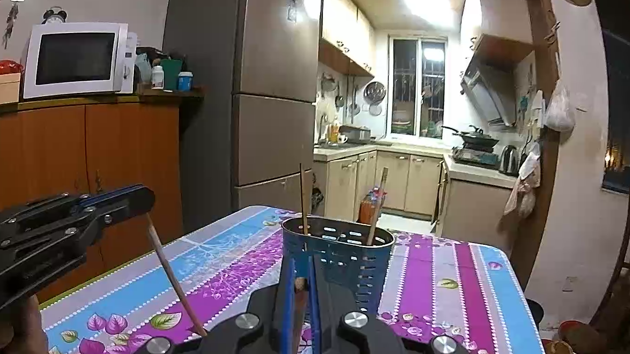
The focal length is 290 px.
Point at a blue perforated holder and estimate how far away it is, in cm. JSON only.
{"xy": [358, 266], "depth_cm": 34.1}
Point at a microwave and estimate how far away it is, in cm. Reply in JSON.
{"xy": [105, 50], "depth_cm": 65.6}
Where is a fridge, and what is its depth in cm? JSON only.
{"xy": [244, 27], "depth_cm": 89.9}
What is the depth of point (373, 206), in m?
2.751
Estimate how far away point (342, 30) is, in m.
2.174
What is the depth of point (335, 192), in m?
2.111
